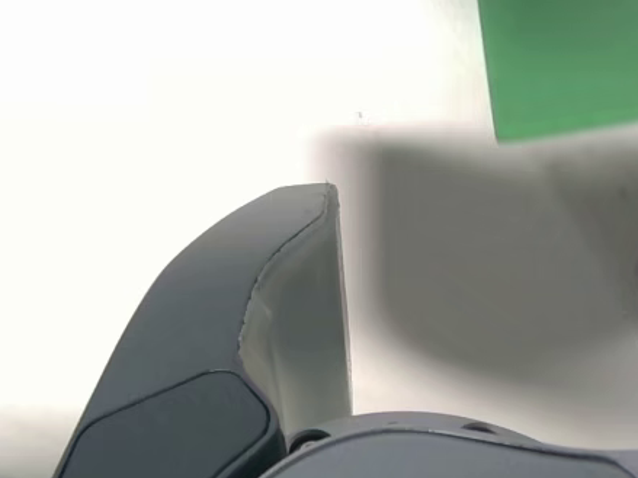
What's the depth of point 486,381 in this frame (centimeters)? It's roughly 21.7 cm from the lens.
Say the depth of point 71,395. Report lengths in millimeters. Estimated at 278 mm.
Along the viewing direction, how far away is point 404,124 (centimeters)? I'd estimate 17.2 cm.
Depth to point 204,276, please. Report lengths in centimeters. I'd estimate 9.1 cm.
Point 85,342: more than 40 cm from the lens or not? No.
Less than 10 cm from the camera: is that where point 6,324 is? No.
